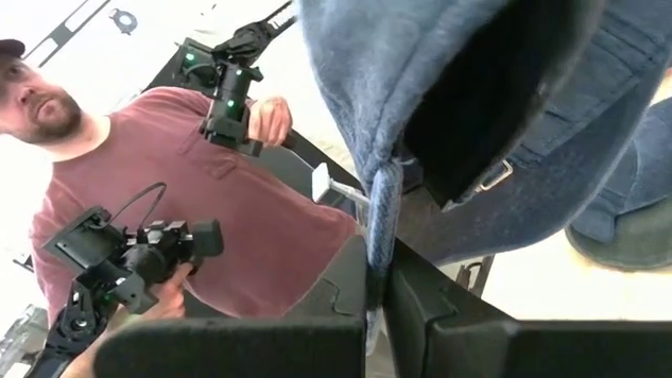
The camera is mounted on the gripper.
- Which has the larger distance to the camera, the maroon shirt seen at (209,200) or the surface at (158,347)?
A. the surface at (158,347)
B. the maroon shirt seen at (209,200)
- B
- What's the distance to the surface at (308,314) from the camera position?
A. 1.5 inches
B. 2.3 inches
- B
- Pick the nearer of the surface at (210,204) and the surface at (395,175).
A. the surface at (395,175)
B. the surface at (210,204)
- A
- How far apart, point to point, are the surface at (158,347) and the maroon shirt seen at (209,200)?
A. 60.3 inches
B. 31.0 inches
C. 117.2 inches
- B
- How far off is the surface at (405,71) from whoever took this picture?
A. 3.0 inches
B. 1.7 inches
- A
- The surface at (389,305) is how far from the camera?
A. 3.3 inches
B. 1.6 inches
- A
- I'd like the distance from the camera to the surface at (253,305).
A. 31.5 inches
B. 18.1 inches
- A
